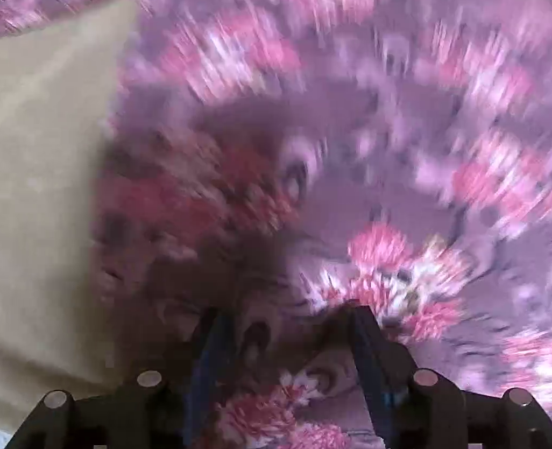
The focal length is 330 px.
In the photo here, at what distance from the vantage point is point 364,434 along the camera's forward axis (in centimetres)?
10.3

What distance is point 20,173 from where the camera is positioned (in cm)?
11.1

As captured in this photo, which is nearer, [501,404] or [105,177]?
[501,404]

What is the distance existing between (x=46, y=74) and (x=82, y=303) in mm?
117

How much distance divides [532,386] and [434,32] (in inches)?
6.85

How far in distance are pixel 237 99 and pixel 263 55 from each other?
24 mm

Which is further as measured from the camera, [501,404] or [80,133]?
[80,133]

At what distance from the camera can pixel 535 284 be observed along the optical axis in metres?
0.11

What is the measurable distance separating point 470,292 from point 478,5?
6.38 inches

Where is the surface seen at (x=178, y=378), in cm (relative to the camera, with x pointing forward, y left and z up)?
(7.6, 2.5, -3.9)

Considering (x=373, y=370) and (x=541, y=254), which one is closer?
(x=373, y=370)

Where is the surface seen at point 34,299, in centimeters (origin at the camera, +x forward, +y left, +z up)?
(10.0, 9.2, -2.8)

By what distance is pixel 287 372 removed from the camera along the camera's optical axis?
0.11 m

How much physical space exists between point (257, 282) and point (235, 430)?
55 mm

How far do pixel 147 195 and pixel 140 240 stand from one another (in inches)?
0.66

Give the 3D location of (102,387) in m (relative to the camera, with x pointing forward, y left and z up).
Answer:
(0.100, 0.064, -0.059)

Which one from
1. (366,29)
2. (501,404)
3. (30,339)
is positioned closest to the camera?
(501,404)

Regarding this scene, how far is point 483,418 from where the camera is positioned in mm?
61

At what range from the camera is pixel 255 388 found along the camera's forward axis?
105mm

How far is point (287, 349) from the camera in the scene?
0.11m

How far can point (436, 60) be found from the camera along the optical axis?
0.13 metres

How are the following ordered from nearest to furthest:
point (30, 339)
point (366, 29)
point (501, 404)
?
1. point (501, 404)
2. point (30, 339)
3. point (366, 29)

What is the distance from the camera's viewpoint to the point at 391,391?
7.2 centimetres
